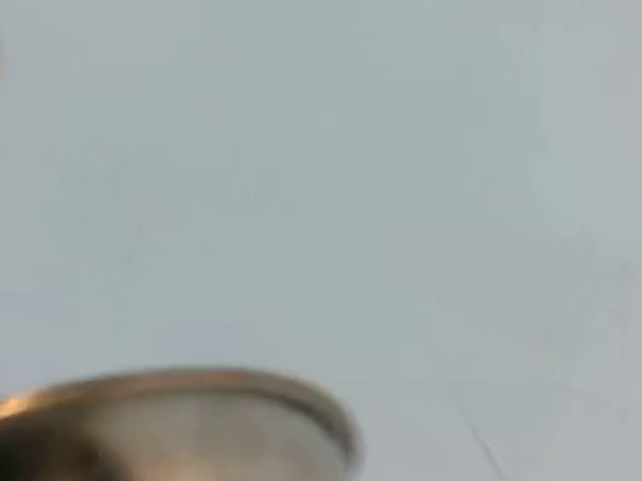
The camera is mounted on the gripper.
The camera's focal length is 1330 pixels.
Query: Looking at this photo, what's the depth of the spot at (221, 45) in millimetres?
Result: 586mm
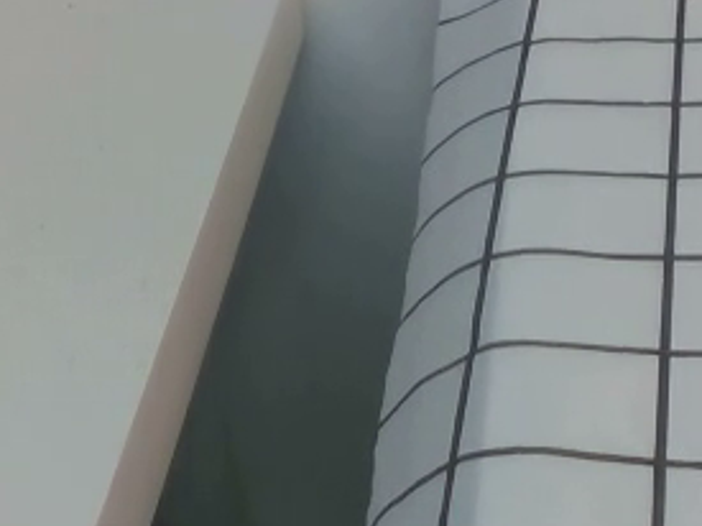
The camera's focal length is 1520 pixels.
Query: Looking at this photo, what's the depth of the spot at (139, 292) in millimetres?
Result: 482mm
